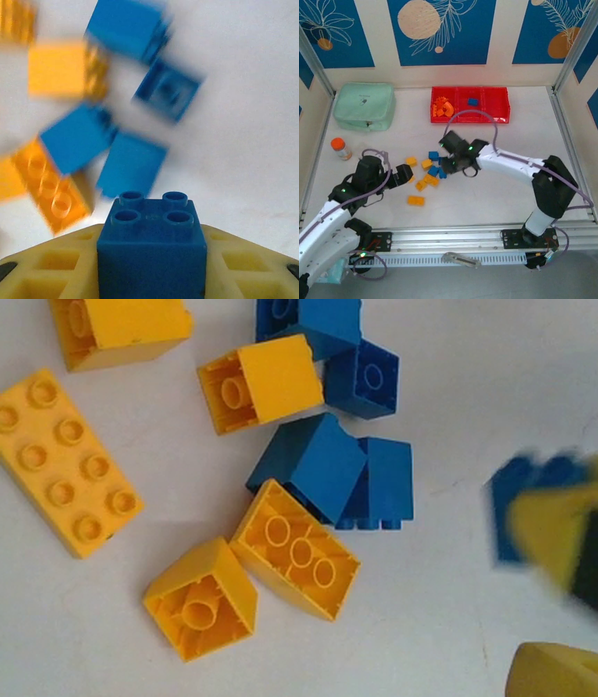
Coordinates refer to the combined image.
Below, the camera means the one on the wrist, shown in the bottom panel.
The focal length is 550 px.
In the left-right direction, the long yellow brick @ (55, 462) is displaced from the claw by 6 centimetres left.
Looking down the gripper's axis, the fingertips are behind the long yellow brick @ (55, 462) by 10 centimetres.
